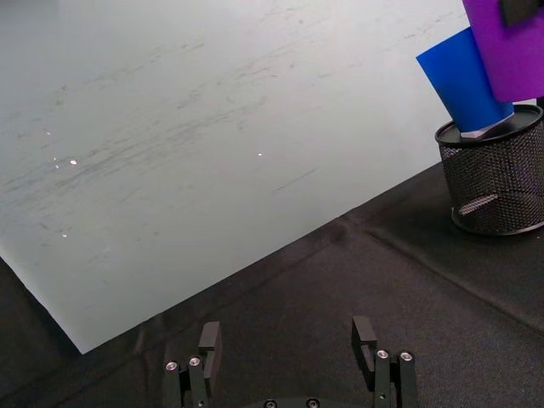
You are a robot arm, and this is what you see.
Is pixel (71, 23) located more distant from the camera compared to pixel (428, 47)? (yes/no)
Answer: No.
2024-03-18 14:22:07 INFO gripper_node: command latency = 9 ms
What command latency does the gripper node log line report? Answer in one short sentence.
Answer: The reported command latency is 9 ms.
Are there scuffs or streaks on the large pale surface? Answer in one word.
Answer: Yes
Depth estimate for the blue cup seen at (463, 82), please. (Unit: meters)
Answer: 0.271
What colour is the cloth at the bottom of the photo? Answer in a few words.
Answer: Black or very dark
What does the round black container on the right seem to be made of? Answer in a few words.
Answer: Black metal mesh
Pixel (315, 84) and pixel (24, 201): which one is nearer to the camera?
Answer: pixel (24, 201)
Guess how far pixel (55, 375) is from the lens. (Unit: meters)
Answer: 0.384
